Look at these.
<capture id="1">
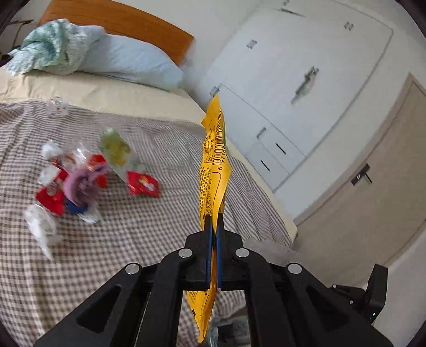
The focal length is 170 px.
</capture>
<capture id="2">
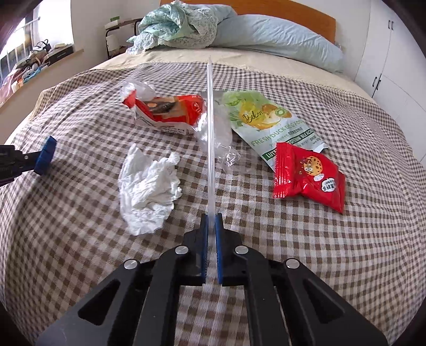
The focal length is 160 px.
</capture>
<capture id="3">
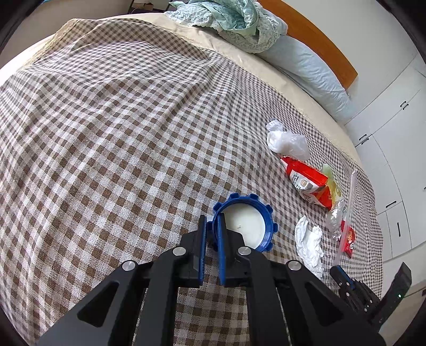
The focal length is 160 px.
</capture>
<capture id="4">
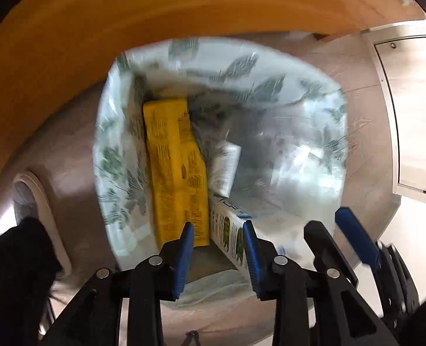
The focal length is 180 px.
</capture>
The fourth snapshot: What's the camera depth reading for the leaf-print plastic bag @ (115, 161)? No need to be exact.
Depth: 12 centimeters.
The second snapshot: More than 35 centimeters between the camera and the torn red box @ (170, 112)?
No.
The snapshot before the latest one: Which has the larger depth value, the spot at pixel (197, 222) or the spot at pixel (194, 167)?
The spot at pixel (194, 167) is deeper.
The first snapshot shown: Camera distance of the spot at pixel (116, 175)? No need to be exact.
41 centimeters.
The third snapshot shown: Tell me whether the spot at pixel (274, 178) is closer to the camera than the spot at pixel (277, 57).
Yes.
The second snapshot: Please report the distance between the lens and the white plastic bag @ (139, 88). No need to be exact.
Depth: 19 centimeters.
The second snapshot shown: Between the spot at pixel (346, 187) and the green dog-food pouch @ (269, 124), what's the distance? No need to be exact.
roughly 13 centimeters
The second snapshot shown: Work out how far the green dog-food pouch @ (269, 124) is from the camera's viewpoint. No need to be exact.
About 21 centimeters.
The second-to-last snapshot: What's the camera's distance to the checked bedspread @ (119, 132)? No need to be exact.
That's 13 centimeters.
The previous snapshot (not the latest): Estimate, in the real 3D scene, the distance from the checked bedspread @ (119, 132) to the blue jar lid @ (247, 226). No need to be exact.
Just about 13 centimeters.
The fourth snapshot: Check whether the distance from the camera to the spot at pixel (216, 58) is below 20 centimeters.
Yes.
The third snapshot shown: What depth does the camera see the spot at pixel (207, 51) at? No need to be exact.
38 centimeters or so.
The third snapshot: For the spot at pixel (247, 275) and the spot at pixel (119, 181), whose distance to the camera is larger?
Farther: the spot at pixel (119, 181)
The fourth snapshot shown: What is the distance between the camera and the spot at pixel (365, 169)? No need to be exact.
About 52 centimeters.
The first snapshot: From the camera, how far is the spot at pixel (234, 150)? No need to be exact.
Its depth is about 104 centimeters.
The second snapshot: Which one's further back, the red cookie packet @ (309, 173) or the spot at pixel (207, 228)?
The red cookie packet @ (309, 173), by depth.
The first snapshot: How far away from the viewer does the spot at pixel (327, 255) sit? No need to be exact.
102 centimeters or so.
